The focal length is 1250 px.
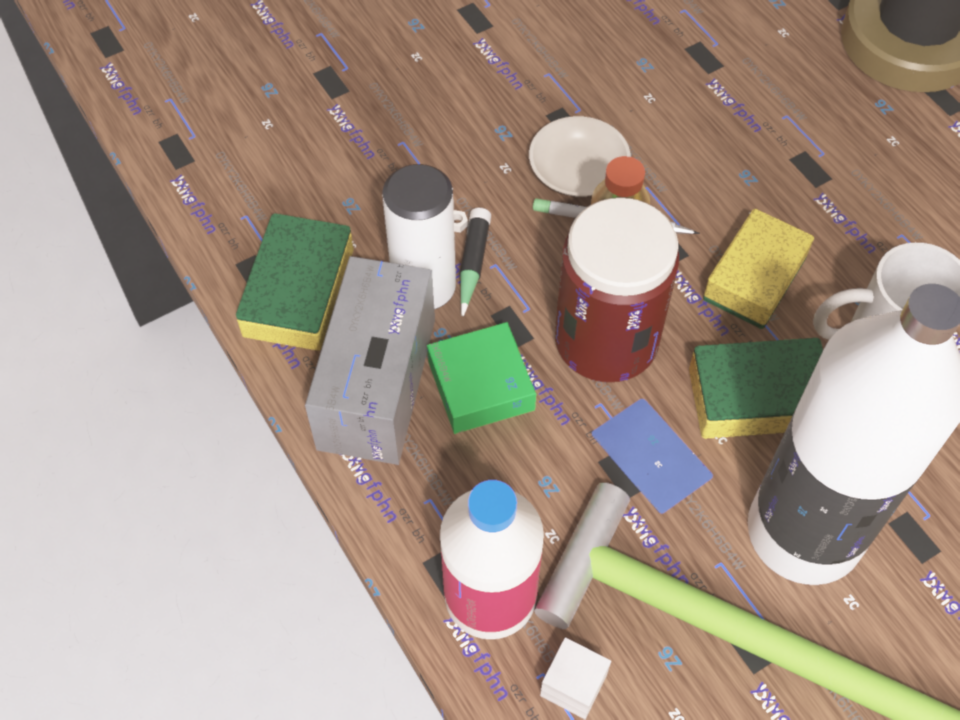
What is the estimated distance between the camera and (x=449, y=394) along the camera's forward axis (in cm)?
96.8

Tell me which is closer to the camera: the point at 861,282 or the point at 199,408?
the point at 861,282

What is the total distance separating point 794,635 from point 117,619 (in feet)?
3.703

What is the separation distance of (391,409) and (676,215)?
340 millimetres

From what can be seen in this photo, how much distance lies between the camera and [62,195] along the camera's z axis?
2.100 metres

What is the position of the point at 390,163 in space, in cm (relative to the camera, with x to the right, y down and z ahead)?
(-8.0, -17.6, 112.0)

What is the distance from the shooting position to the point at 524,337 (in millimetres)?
1028

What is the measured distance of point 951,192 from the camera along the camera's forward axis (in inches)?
43.45

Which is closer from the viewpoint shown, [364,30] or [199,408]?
[364,30]

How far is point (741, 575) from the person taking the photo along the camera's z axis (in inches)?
36.39

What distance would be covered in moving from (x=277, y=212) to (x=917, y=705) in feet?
2.119

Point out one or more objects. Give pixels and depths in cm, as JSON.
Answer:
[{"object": "bowl", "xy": [575, 154], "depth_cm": 112.0}]

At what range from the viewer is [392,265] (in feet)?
3.189

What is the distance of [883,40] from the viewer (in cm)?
114.8

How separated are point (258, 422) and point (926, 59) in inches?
43.90

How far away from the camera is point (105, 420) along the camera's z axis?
1.886 metres

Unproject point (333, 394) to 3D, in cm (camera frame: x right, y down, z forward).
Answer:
(-10.7, 2.5, 91.4)

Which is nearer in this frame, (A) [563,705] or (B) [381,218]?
(A) [563,705]
